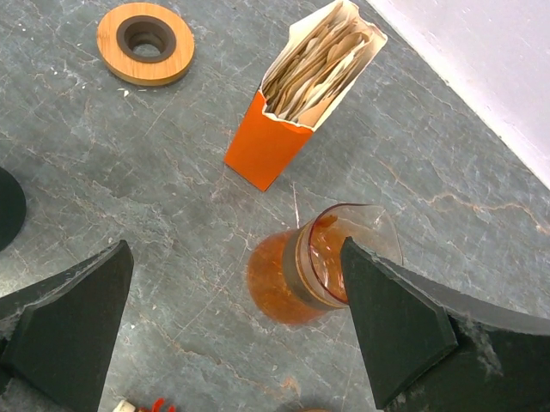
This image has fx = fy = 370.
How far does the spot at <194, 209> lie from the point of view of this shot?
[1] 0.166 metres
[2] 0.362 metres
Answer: [2]
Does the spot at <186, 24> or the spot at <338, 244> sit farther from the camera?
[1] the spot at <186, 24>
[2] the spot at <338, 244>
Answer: [1]
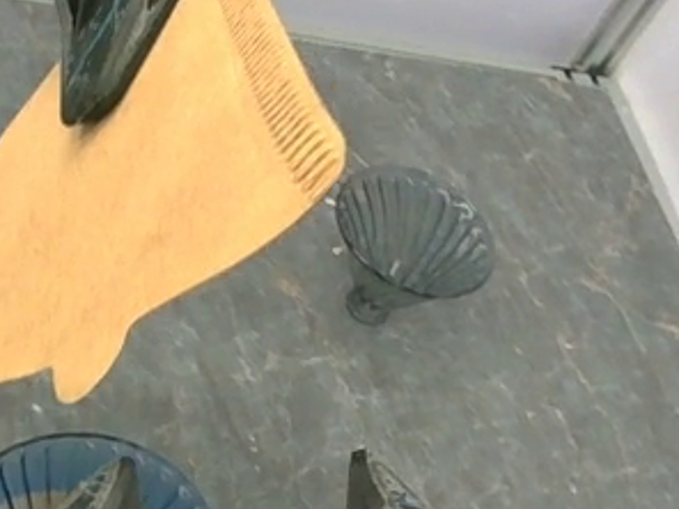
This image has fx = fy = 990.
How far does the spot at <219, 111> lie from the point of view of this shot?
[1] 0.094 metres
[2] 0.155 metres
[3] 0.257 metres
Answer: [2]
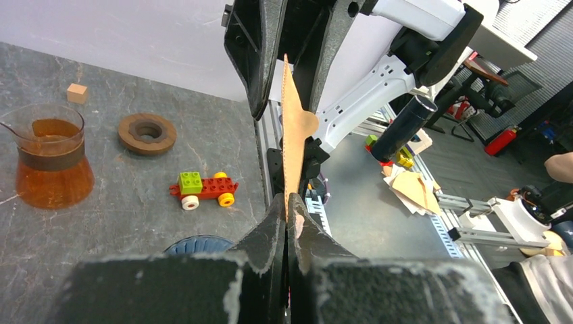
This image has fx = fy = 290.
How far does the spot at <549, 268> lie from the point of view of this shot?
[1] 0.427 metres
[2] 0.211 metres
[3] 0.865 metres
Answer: [3]
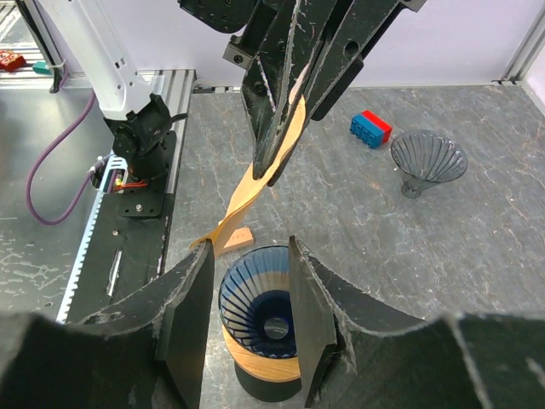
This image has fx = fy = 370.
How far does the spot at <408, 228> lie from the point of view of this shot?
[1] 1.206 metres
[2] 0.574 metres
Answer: [2]
